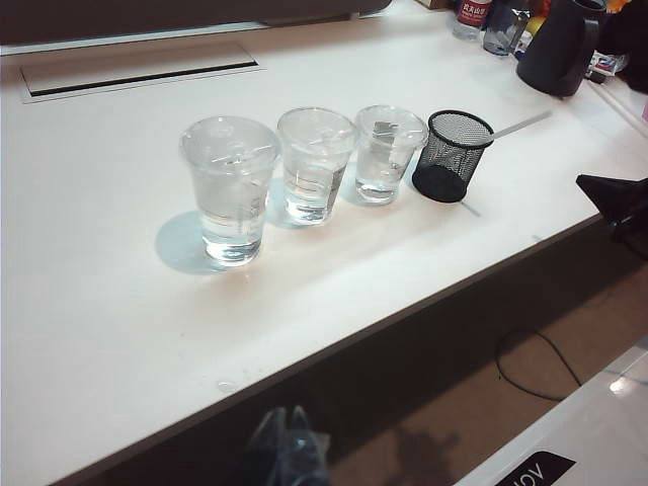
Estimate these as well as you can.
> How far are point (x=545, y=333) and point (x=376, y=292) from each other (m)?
~1.155 m
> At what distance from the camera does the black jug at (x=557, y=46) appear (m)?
~0.918 m
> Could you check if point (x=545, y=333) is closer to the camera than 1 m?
No
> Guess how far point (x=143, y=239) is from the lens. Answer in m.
~0.533 m
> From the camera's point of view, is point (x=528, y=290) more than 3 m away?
No
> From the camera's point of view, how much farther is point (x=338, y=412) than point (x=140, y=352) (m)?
~0.749 m
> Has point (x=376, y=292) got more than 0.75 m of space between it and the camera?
No
